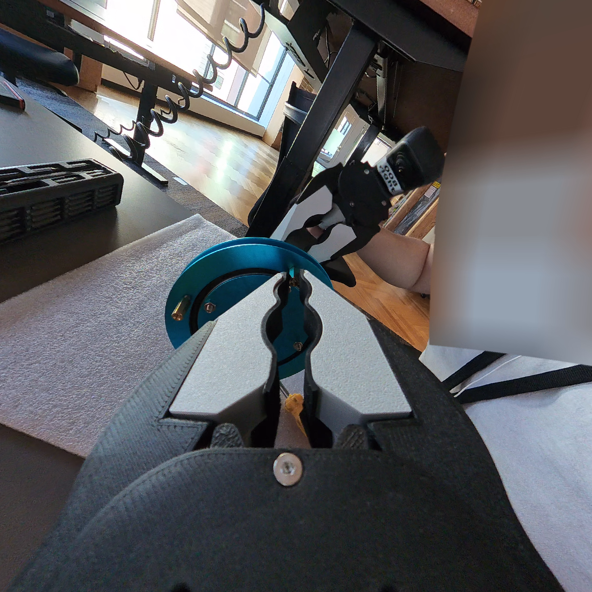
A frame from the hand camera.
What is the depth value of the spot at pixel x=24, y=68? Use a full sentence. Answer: Relative to the camera, the spot at pixel x=24, y=68 sits at a depth of 120.6 cm.
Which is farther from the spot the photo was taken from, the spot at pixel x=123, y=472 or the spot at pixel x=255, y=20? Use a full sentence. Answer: Looking at the spot at pixel x=123, y=472 and the spot at pixel x=255, y=20, the one further back is the spot at pixel x=255, y=20.
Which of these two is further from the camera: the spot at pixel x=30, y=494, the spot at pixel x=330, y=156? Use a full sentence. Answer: Between the spot at pixel x=330, y=156 and the spot at pixel x=30, y=494, the one that lies farther from the camera is the spot at pixel x=330, y=156.
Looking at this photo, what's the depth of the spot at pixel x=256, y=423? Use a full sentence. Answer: The camera sees the spot at pixel x=256, y=423 at a depth of 7.6 cm.
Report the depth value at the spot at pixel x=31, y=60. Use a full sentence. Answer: Looking through the camera, the spot at pixel x=31, y=60 is about 118.7 cm away.
